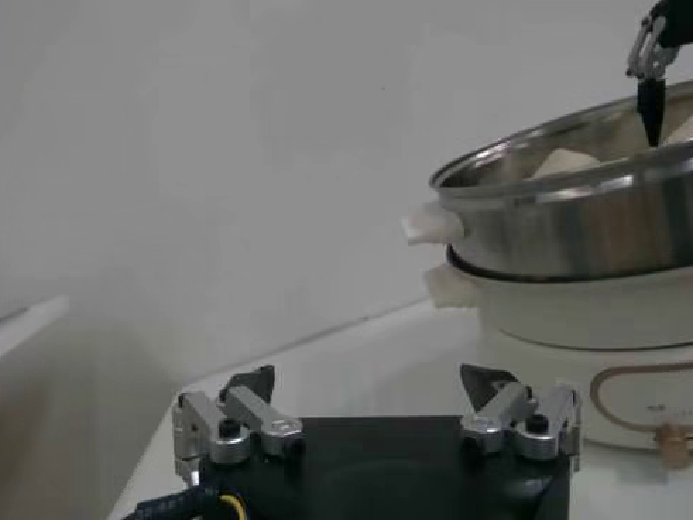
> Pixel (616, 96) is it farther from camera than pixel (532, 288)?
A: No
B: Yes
B
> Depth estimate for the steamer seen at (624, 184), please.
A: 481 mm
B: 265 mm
B
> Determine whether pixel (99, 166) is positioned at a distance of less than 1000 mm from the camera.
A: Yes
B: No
A
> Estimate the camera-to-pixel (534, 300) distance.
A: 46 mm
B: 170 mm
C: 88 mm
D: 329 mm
D
